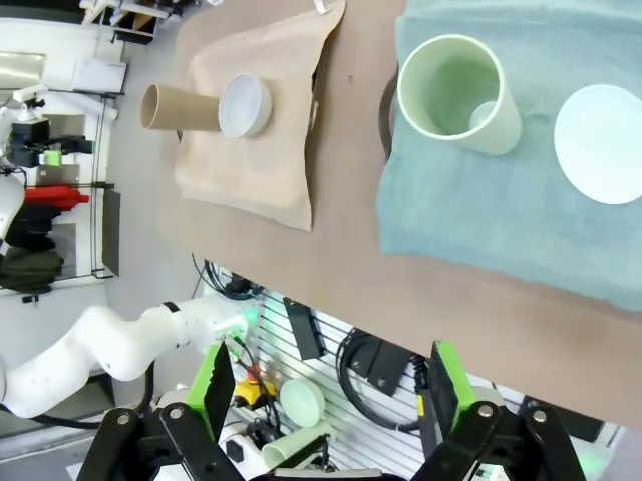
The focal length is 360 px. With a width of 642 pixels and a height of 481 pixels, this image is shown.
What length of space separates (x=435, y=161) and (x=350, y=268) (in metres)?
0.196

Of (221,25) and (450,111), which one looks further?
(221,25)

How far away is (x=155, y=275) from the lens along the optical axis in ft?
9.759

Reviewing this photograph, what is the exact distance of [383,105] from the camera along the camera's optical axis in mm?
450

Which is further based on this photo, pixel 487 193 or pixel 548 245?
pixel 487 193

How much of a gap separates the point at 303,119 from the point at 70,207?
3.847 meters

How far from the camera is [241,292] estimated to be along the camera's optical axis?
2.920ft

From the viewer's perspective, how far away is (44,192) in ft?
9.629

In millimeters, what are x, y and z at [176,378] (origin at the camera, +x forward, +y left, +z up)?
(2956, 1312, -1163)

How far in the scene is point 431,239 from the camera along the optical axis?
0.417 metres

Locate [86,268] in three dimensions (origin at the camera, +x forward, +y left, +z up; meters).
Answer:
(3.775, 2.850, -0.231)

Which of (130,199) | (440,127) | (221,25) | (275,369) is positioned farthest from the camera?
(130,199)

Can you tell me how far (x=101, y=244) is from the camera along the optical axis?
12.698 ft

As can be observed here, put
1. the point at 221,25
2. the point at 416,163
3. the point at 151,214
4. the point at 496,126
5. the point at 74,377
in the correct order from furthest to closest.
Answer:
the point at 151,214 > the point at 221,25 > the point at 74,377 > the point at 416,163 > the point at 496,126

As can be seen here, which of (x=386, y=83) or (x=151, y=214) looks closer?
(x=386, y=83)

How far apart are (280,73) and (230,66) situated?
15.8cm

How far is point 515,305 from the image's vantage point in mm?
378

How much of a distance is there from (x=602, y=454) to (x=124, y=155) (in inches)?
157.09

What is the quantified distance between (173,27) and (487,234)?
3232 millimetres

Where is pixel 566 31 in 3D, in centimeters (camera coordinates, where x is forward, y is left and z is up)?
(28.2, -26.8, 23.9)

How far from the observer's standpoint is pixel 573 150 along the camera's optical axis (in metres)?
0.276

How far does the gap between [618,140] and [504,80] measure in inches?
6.11

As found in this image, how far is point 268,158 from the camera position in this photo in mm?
602
